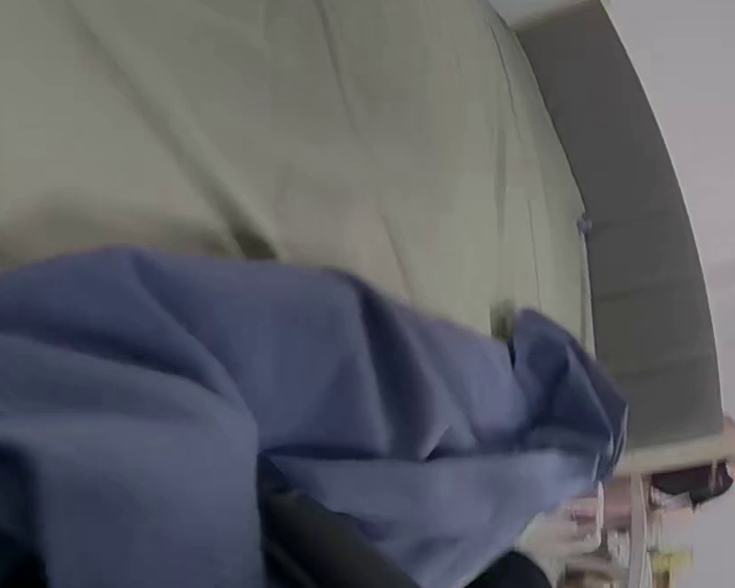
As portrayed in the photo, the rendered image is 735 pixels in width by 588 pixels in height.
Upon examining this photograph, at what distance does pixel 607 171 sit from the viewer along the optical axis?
115.9cm

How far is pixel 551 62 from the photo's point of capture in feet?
4.228

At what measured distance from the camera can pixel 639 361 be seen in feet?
3.383

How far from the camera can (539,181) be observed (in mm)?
766

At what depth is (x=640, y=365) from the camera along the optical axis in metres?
1.026

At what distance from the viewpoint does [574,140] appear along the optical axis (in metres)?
1.210

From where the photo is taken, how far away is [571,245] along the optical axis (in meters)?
0.968

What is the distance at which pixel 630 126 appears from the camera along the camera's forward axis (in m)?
1.148

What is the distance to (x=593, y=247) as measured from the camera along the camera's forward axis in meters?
1.146
